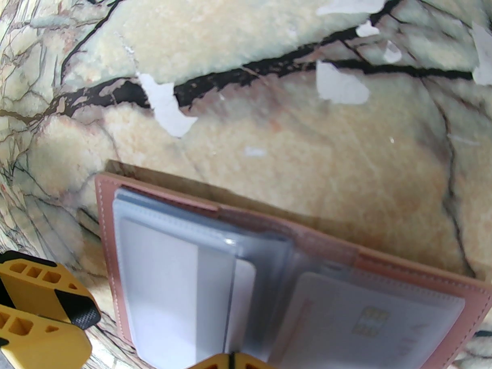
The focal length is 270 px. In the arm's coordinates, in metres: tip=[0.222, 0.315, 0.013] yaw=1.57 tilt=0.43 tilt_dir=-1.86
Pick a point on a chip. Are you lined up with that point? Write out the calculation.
Chip: pixel (372, 323)
Where the gripper would land: (239, 343)
Gap right in the image ≈ 0.043 m
Gap up in the image ≈ 0.020 m
Image right, in the arm's axes = (cos(yaw), sin(yaw)) = (cos(1.57), sin(1.57)) = (0.001, 1.000)
Image up, in the arm's axes = (-sin(yaw), cos(yaw)) = (-1.000, 0.001)
Move = gap right × image right + gap up × image up = 0.043 × (0.001, 1.000) + 0.020 × (-1.000, 0.001) = (-0.020, 0.043) m
New position = tip + move = (0.222, 0.315) + (-0.020, 0.043) = (0.202, 0.358) m
Distance to move = √((-0.020)² + 0.043²) = 0.047 m
Lined up (within 0.02 m)? 0.047 ≥ 0.02, so no
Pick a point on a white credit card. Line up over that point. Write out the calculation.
White credit card: pixel (162, 291)
Where the gripper would land: (239, 343)
Gap right in the image ≈ -0.033 m
Gap up in the image ≈ 0.013 m
Image right, in the arm's axes = (cos(yaw), sin(yaw)) = (cos(1.57), sin(1.57)) = (0.001, 1.000)
Image up, in the arm's axes = (-sin(yaw), cos(yaw)) = (-1.000, 0.001)
Move = gap right × image right + gap up × image up = -0.033 × (0.001, 1.000) + 0.013 × (-1.000, 0.001) = (-0.013, -0.033) m
New position = tip + move = (0.222, 0.315) + (-0.013, -0.033) = (0.209, 0.282) m
Distance to move = √((-0.013)² + (-0.033)²) = 0.035 m
Lined up to begin with (within 0.02 m)? 0.035 ≥ 0.02, so no
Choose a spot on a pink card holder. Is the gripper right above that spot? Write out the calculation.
Pink card holder: pixel (108, 242)
Where the gripper would land: (239, 343)
Gap right in the image ≈ -0.066 m
Gap up in the image ≈ 0.024 m
Image right, in the arm's axes = (cos(yaw), sin(yaw)) = (cos(1.57), sin(1.57)) = (0.001, 1.000)
Image up, in the arm's axes = (-sin(yaw), cos(yaw)) = (-1.000, 0.001)
Move = gap right × image right + gap up × image up = -0.066 × (0.001, 1.000) + 0.024 × (-1.000, 0.001) = (-0.024, -0.066) m
New position = tip + move = (0.222, 0.315) + (-0.024, -0.066) = (0.198, 0.249) m
Distance to move = √((-0.024)² + (-0.066)²) = 0.070 m
Lined up (within 0.02 m)? 0.070 ≥ 0.02, so no
